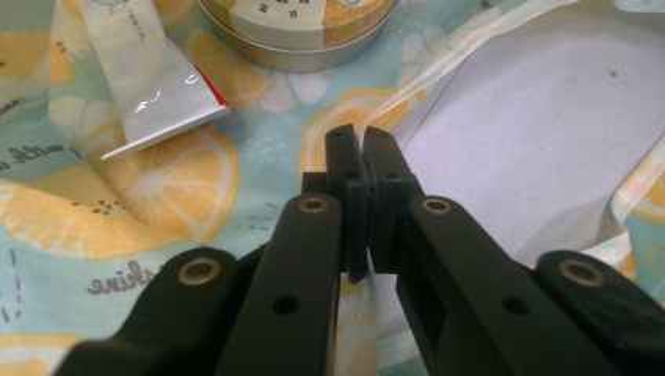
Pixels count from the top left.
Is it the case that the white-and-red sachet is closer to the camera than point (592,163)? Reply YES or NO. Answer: YES
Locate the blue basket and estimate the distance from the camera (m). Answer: There isn't a blue basket in this view.
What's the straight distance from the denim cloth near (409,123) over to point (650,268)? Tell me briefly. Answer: I can't see the denim cloth here.
